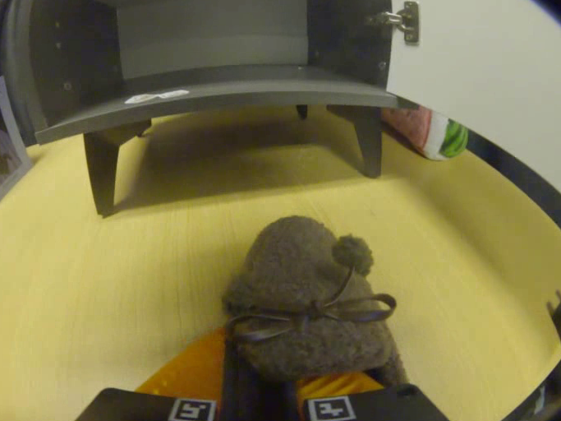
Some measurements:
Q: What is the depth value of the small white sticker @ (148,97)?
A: 20.1 cm.
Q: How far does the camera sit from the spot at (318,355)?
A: 9.3 cm.
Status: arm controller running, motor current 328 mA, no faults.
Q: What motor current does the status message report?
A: The status message reports a motor current of 328 mA.
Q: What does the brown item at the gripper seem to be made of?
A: Soft, fuzzy fabric
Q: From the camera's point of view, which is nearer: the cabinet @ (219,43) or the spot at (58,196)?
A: The spot at (58,196).
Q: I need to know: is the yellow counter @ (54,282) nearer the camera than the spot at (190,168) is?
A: Yes.
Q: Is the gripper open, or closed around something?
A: Closed around something
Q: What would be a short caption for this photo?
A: Gripper with a fuzzy brown item near a small cabinet
